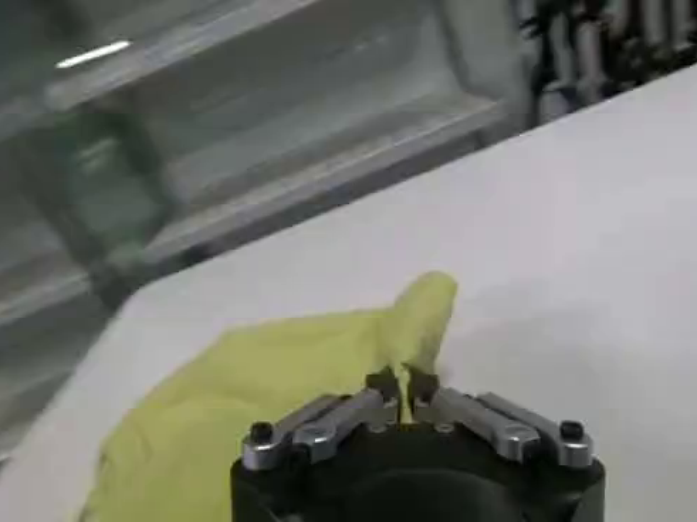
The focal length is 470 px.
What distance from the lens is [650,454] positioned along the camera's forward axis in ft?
0.618

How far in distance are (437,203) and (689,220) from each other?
24.3 cm

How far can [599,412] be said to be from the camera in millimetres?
215

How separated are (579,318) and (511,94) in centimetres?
81.8

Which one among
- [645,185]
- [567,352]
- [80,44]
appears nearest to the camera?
[567,352]

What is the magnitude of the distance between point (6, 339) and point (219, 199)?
2.787 ft

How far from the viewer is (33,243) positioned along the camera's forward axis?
1386mm

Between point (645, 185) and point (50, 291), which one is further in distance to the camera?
point (50, 291)

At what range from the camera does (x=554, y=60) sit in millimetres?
1170

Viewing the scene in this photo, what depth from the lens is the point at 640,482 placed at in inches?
7.09

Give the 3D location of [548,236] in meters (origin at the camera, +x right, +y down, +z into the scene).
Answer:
(0.160, -0.020, 0.365)

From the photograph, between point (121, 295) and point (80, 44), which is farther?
point (80, 44)

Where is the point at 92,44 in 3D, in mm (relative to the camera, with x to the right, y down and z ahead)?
(-668, -567, 1263)

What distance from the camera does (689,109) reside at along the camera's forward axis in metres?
0.472

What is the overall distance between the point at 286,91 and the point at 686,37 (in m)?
1.090

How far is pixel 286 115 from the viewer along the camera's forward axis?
135.8 cm

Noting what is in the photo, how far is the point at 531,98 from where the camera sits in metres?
0.914

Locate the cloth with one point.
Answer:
(260, 397)
